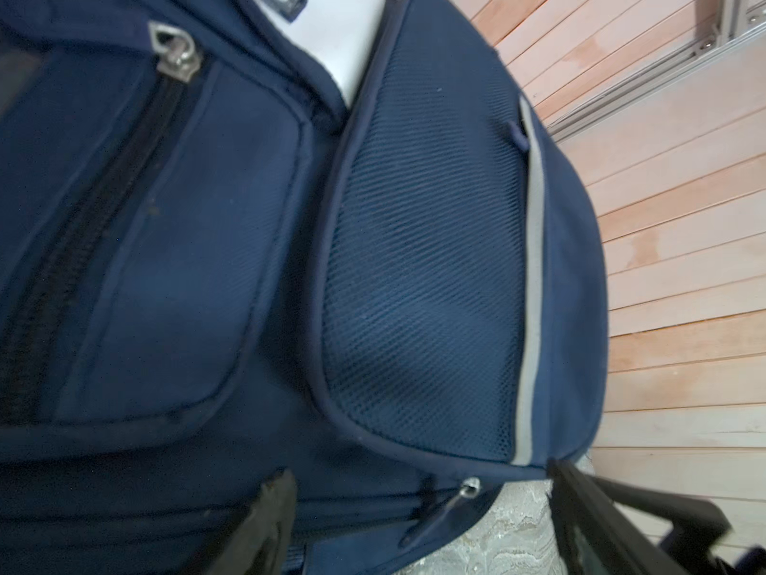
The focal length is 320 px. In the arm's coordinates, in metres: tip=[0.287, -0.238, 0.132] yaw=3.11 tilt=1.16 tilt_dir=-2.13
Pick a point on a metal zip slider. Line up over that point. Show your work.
Metal zip slider: pixel (171, 40)
Going straight down, the gripper lands at: (336, 478)
Error right in the image ~ -0.086 m
Error up in the image ~ 0.106 m
Image right, in the arm's axes = (cos(yaw), sin(yaw)) = (cos(3.11), sin(3.11)) = (-1.000, 0.032)
Image up, in the arm's axes = (-sin(yaw), cos(yaw)) = (-0.032, -1.000)
Move = error right * image right + error up * image up = -0.086 * (-1.000, 0.032) + 0.106 * (-0.032, -1.000) = (0.083, -0.109) m
Goal = tip + move = (0.287, -0.238) + (0.083, -0.109) = (0.370, -0.347) m
Length of the move = sqrt(0.083**2 + (-0.109)**2) = 0.137 m
Already lined up (within 0.02 m)? 0.137 >= 0.02, so no
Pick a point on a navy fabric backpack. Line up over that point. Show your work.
Navy fabric backpack: pixel (276, 282)
Going straight down, the gripper lands at: (336, 478)
Error right in the image ~ -0.042 m
Error up in the image ~ 0.053 m
Image right, in the arm's axes = (cos(yaw), sin(yaw)) = (cos(3.11), sin(3.11)) = (-1.000, 0.032)
Image up, in the arm's axes = (-sin(yaw), cos(yaw)) = (-0.032, -1.000)
Move = error right * image right + error up * image up = -0.042 * (-1.000, 0.032) + 0.053 * (-0.032, -1.000) = (0.040, -0.054) m
Goal = tip + move = (0.287, -0.238) + (0.040, -0.054) = (0.327, -0.292) m
Length of the move = sqrt(0.040**2 + (-0.054)**2) = 0.067 m
Already lined up (within 0.02 m)? 0.067 >= 0.02, so no
